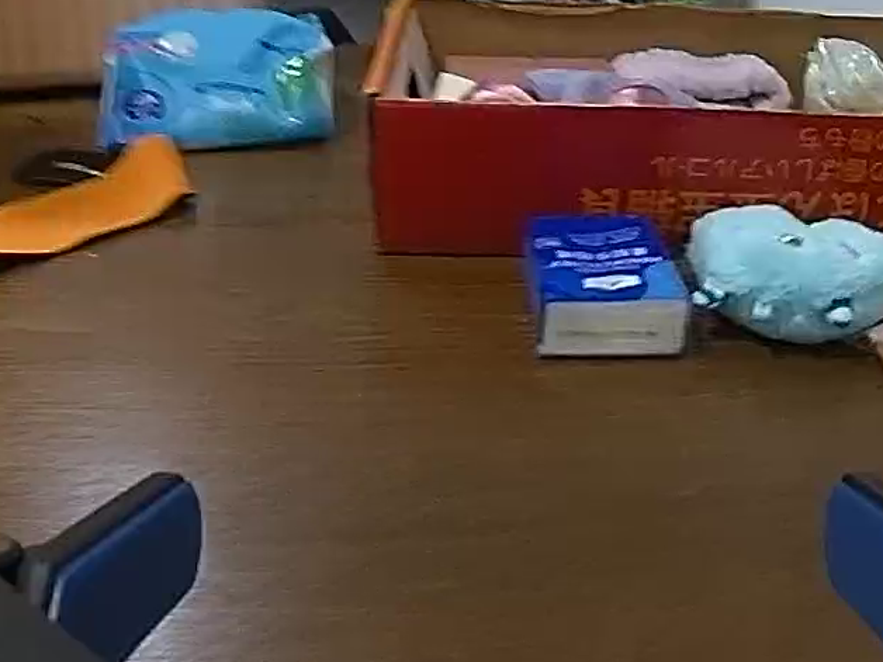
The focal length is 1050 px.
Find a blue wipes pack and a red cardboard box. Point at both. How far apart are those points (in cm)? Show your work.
Blue wipes pack: pixel (221, 78), depth ≈ 55.5 cm
Red cardboard box: pixel (720, 183), depth ≈ 43.8 cm
Offset across the image ≈ 25.5 cm
Depth offset = 55.5 − 43.8 = 11.7 cm
Straight-line distance = √(offset across the image² + depth offset²) = √(25.5² + 11.7²) = 28.1 cm
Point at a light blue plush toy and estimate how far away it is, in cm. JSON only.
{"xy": [797, 274], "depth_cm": 37.2}
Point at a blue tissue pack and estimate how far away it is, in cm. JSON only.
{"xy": [608, 281], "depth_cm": 37.5}
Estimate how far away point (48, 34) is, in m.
0.627
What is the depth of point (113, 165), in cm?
52.6
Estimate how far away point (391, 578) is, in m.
0.265
